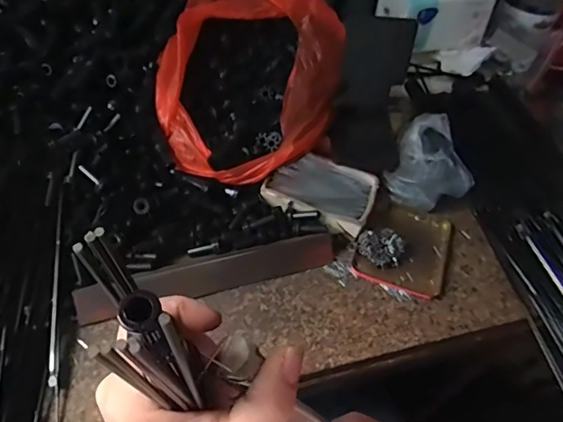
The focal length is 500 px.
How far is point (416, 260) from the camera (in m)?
0.581
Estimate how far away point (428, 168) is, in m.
0.599
